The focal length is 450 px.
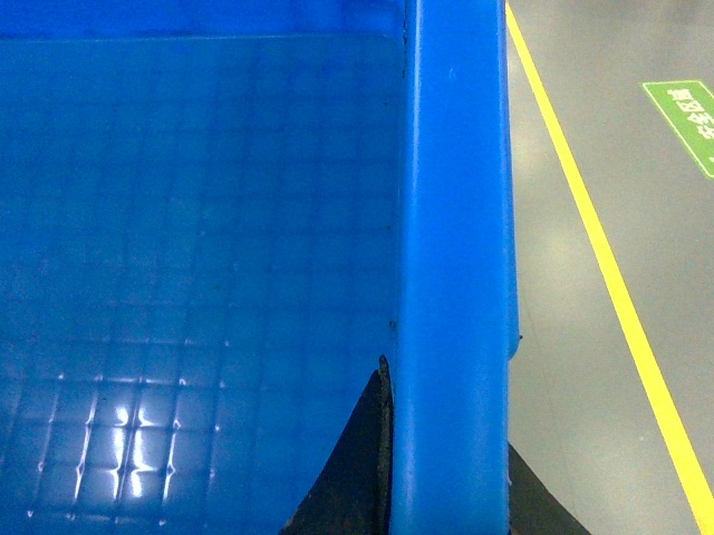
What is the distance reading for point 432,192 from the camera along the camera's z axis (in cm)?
6.9

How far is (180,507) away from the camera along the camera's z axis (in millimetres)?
210

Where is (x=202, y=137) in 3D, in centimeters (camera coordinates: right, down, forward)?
(-9.5, -8.2, 26.1)

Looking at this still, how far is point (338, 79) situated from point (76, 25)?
166 millimetres

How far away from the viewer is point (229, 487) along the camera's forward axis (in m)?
0.215

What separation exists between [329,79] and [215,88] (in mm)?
70

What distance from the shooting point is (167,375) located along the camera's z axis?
222 millimetres

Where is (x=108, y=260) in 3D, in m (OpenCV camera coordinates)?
(-0.142, -0.009, 0.246)

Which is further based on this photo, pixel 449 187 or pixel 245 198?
pixel 245 198

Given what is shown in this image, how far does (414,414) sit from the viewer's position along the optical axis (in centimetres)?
6.4

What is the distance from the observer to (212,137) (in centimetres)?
26.1

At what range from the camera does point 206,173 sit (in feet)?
0.841

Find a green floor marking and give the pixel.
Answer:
[686, 112]

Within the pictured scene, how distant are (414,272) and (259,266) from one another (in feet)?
0.602

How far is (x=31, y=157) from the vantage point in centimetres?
26.5

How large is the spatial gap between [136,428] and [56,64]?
23.1 cm

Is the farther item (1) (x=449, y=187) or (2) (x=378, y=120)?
(2) (x=378, y=120)
